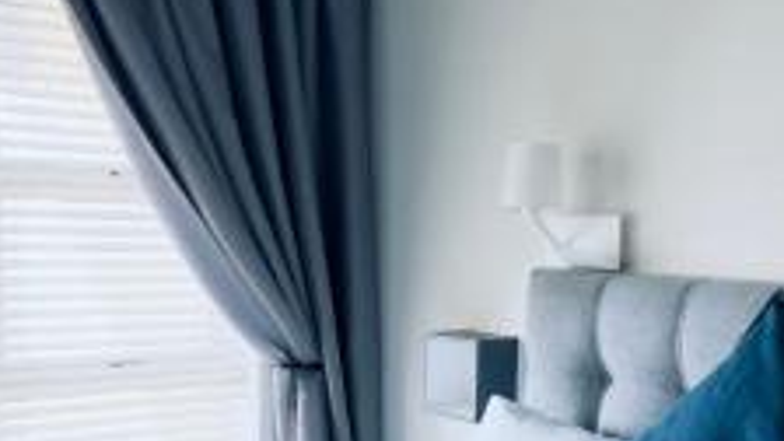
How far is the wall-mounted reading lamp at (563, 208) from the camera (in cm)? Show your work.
Edges: (562, 143), (562, 267)
Real size ~ 29.3 cm
Size in pixels = 267 - 143 = 124 px
Focal length ~ 1100 px
Depth = focal length * real size / size in pixels = 1100 * 29.3 / 124 = 259.9 cm
